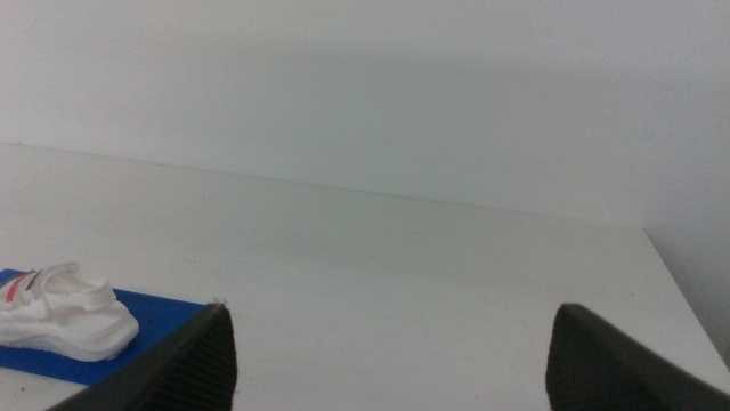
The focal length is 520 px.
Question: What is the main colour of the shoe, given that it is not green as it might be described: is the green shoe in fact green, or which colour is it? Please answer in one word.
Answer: White

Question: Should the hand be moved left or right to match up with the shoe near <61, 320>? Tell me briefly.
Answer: left

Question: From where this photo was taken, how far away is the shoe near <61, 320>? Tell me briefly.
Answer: 36.4 centimeters or so.

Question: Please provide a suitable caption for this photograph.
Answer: A white shoe rests on a blue mat at the left side of a pale surface.

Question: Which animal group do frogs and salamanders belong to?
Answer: Frogs and salamanders are amphibians.

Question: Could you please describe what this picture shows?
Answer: The picture shows a largely empty pale surface with a white shoe on a flat blue item at the left, plain walls behind, and two dark gripper fingers at the lower edge.

